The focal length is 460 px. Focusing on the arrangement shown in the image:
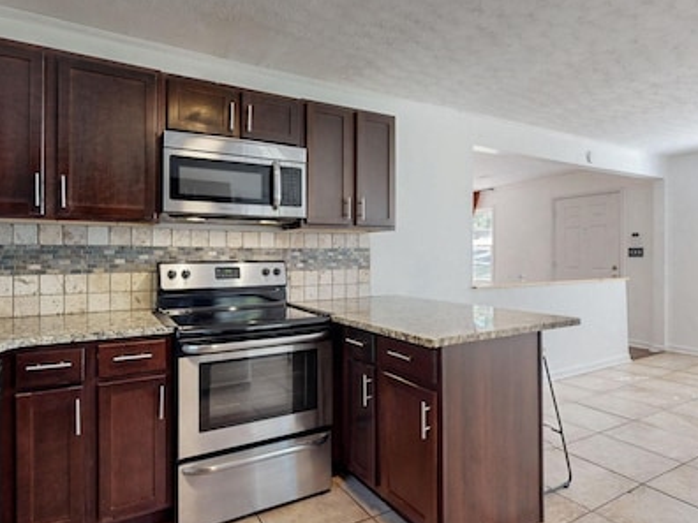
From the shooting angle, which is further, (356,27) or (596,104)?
(596,104)

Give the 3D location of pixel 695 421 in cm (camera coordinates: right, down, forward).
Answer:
(247, 115, 343)

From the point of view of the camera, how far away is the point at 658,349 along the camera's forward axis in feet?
18.9

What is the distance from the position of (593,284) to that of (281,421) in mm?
3858

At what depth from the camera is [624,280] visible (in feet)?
16.6

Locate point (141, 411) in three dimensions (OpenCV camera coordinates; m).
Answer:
(-0.89, 0.64, 1.91)

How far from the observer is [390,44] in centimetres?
253

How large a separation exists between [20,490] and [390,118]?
8.68 feet

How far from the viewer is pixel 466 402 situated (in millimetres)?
1861

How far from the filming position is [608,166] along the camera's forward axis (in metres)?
4.96

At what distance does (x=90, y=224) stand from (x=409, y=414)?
1810 mm

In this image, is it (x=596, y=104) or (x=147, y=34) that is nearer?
(x=147, y=34)

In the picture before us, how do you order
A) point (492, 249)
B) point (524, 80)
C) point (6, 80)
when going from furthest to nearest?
point (492, 249) > point (524, 80) > point (6, 80)

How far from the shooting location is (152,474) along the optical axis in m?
1.94

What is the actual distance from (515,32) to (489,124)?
151 centimetres

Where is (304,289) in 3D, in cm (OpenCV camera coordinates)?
(-30, 18, 294)

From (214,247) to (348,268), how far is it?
939 millimetres

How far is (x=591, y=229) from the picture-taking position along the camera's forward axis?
247 inches

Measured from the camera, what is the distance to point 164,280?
234 cm

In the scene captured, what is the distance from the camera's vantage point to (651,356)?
5460mm

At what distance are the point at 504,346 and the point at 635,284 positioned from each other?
493cm

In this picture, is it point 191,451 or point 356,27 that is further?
point 356,27

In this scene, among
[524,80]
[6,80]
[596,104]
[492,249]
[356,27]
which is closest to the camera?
[6,80]
